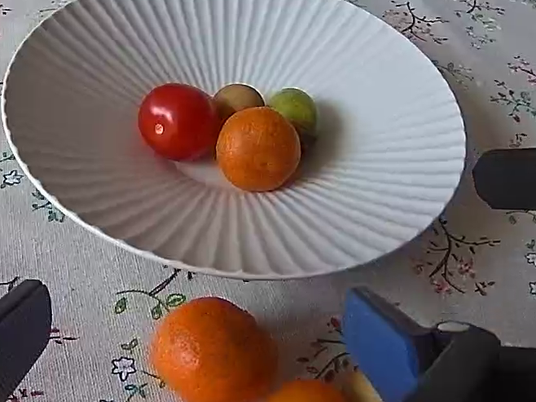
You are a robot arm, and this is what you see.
How far is the smaller orange fruit at (x=258, y=146) located from the red tomato at (x=177, y=117)? Report lengths in m. No need to be exact. -> 0.04 m.
Is the breadth of the smaller orange fruit at (x=258, y=146) smaller than 0.02 m? -> No.
Grasp planning: width of the red tomato at (x=177, y=117)? Report lengths in m. No need to be exact. -> 0.04 m.
